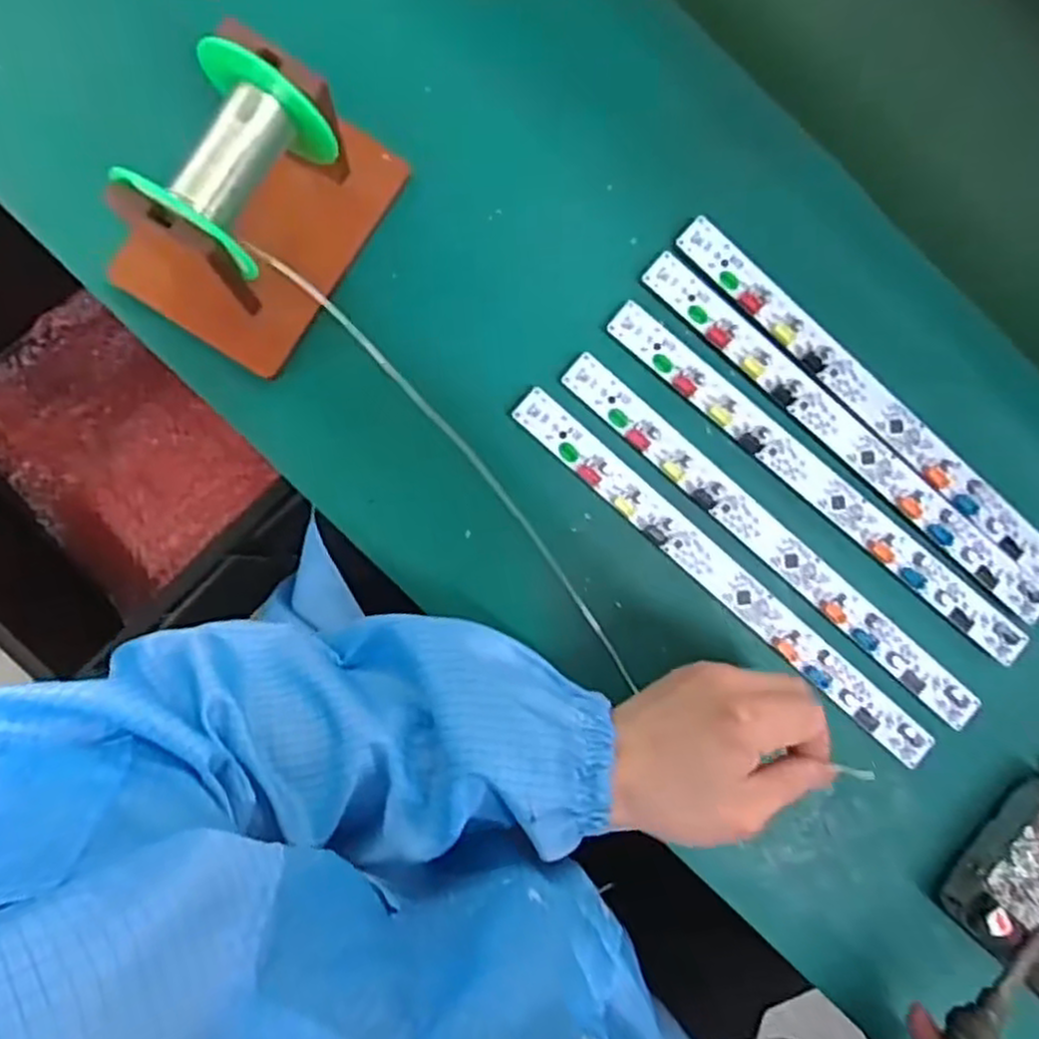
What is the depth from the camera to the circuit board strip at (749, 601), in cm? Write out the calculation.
Edges: (521, 399), (927, 758)
True size across the line of sight ≈ 29.7 cm
Apparent size = √((927 − 521)² + (758 − 399)²) = 542 px
Focal length ≈ 770 px
Distance from the camera = focal length × true size / apparent size = 770 × 29.7 / 542 = 42.2 cm
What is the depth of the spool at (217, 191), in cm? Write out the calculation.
Edges: (323, 80), (163, 317)
True size across the line of sight ≈ 13.8 cm
Apparent size = √((323 − 163)² + (317 − 80)²) = 286 px
Distance from the camera = focal length × true size / apparent size = 770 × 13.8 / 286 = 37.2 cm
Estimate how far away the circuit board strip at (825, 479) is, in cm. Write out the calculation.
Edges: (616, 312), (1018, 656)
True size across the line of sight ≈ 29.4 cm
Apparent size = √((1018 − 616)² + (656 − 312)²) = 529 px
Distance from the camera = focal length × true size / apparent size = 770 × 29.4 / 529 = 42.8 cm
